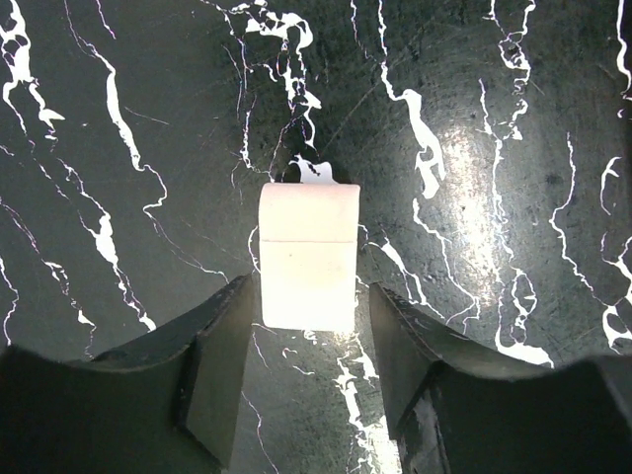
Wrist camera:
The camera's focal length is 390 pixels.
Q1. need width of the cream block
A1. 4.3 cm

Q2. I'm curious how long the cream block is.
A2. 6.9 cm

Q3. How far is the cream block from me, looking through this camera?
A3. 16.9 cm

